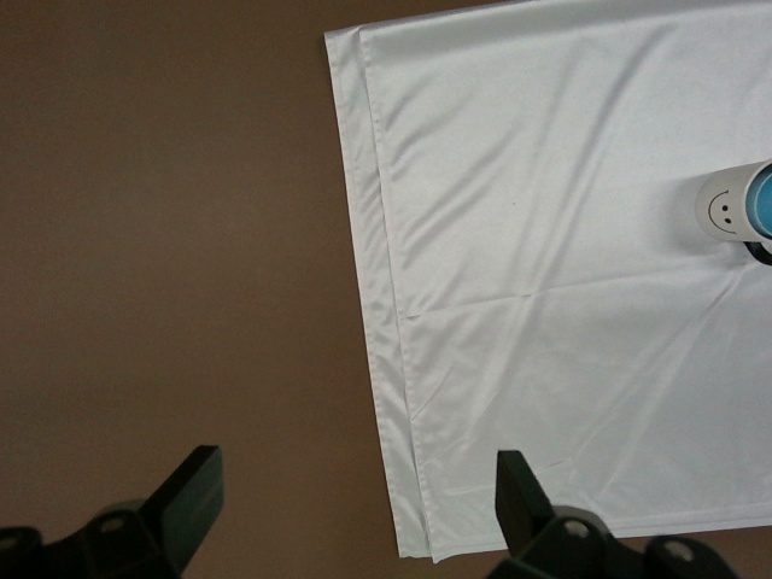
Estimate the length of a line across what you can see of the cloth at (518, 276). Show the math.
Physical size ~ 48.6 cm
Opposite edges: (361, 294), (746, 251)
Apparent size = sqrt((746 - 361)**2 + (294 - 251)**2) = 387 px
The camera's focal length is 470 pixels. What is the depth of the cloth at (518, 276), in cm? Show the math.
Depth = focal length * physical size / apparent size = 470 * 48.6 / 387 = 59.0 cm
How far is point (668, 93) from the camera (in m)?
0.555
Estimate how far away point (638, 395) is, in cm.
60.7
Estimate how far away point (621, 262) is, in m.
0.583
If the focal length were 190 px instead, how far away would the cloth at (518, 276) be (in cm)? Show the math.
Depth = focal length * physical size / apparent size = 190 * 48.6 / 387 = 23.9 cm
